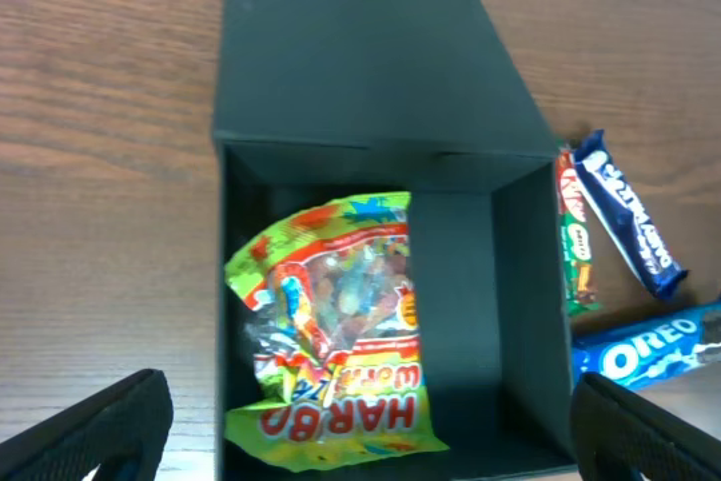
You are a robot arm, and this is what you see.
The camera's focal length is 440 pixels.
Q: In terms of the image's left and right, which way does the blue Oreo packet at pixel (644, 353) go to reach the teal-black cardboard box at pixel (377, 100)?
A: Left
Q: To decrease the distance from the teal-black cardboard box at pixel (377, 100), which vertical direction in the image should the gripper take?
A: Up
